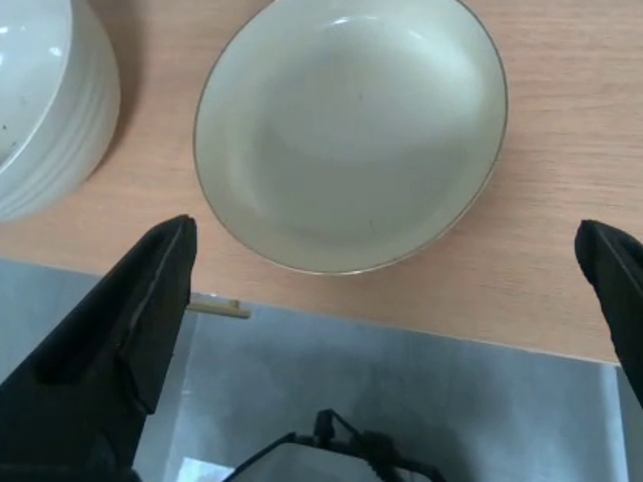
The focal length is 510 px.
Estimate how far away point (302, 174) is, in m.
0.27
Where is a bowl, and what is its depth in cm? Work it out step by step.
Position in the image: (352, 109)
Endpoints: (236, 237), (466, 7)
Size in the image = √((466 - 236)² + (237 - 7)²) = 325 px
Actual size ≈ 15.8 cm
Distance = focal length · actual size / size in the image = 510 · 15.8 / 325 = 24.8 cm
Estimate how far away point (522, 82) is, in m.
0.26
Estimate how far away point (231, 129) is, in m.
0.28
